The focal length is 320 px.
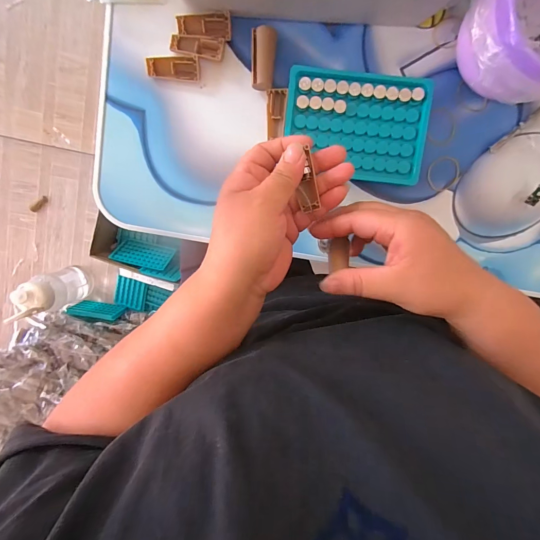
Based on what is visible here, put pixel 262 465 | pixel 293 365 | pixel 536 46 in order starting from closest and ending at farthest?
pixel 262 465, pixel 293 365, pixel 536 46

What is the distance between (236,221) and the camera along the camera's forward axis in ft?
0.689

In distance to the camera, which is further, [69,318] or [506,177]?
[69,318]

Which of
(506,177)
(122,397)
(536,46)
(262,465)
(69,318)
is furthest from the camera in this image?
(69,318)

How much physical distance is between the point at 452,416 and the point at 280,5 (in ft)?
1.144

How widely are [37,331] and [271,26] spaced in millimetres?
764

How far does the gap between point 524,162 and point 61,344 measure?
0.865 meters

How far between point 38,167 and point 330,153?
880 millimetres

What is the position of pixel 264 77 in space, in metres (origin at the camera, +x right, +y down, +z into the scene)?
(-0.005, -0.180, 0.290)

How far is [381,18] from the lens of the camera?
0.291 m

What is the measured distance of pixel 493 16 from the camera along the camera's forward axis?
0.751ft

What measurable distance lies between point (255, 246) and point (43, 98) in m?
0.887

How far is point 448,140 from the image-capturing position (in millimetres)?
312

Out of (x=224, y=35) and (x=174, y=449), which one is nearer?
(x=174, y=449)

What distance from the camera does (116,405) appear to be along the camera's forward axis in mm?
233

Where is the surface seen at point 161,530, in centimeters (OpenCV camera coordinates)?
(-5.0, 12.0, 14.7)

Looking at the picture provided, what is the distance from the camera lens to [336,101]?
287 mm

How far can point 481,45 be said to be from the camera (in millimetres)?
243

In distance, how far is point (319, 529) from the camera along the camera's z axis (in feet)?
0.504

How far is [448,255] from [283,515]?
18.7 centimetres

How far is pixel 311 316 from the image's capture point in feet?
0.980

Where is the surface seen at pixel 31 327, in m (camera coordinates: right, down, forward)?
(-0.541, 0.129, 0.716)

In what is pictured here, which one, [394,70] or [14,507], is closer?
[14,507]
